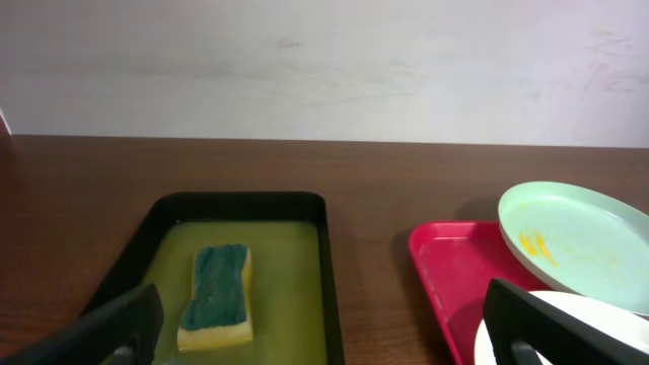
How far do you reckon pixel (374, 336) is from pixel (295, 261)? Tell me briefly. Answer: A string stretched from pixel (374, 336) to pixel (295, 261) would measure 4.3 inches.
what is distance between pixel (528, 106) and pixel (128, 61)
Tell me briefly. Answer: The direct distance between pixel (528, 106) and pixel (128, 61) works out to 28.5 inches.
What is the depth value of pixel (528, 106)? Tell me briefly. Answer: The estimated depth of pixel (528, 106) from the camera is 24.0 inches.
Do you think pixel (470, 27) or pixel (295, 261) is closer to the camera? Tell me briefly. Answer: Comparing pixel (470, 27) with pixel (295, 261), the nearer to the camera is pixel (295, 261).
